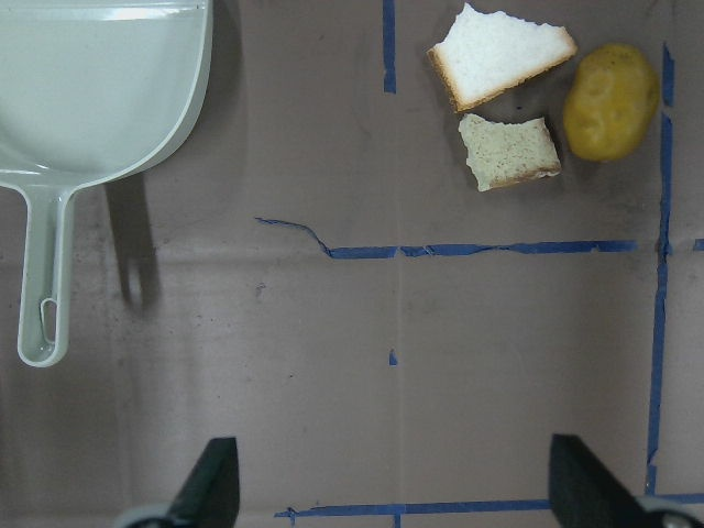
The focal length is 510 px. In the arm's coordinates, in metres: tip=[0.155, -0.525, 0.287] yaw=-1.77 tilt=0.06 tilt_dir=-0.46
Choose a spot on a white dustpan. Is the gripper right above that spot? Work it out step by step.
White dustpan: pixel (103, 77)
Where the gripper would land: (363, 312)
Error right in the image ≈ -0.213 m
Error up in the image ≈ 0.204 m
Image right, in the arm's axes = (cos(yaw), sin(yaw)) = (cos(-1.77), sin(-1.77)) = (-0.198, -0.980)
Image up, in the arm's axes = (-sin(yaw), cos(yaw)) = (0.980, -0.198)
Move = error right · image right + error up · image up = -0.213 · (-0.198, -0.980) + 0.204 · (0.980, -0.198) = (0.242, 0.168) m
New position = tip + move = (0.155, -0.525) + (0.242, 0.168) = (0.397, -0.357) m
Distance to move = √(0.242² + 0.168²) = 0.295 m
Lined up (within 0.02 m)? 0.295 ≥ 0.02, so no
